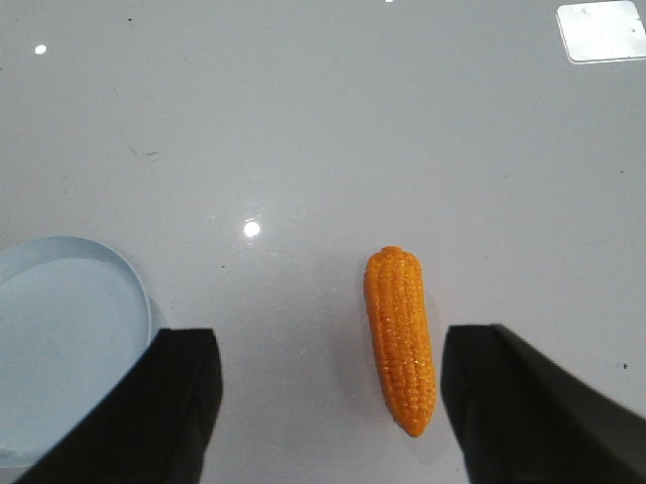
[request] Would a ruler show the corn near 394,286 as wider than 3 centimetres?
[reply] Yep
[request] Quick question, how long is the corn near 394,286, in cm? Say it as you would aloud.
[reply] Fourteen centimetres
[request] Please identify which of the corn near 394,286 and the plate near 75,310 is nearest the camera.
[reply] The corn
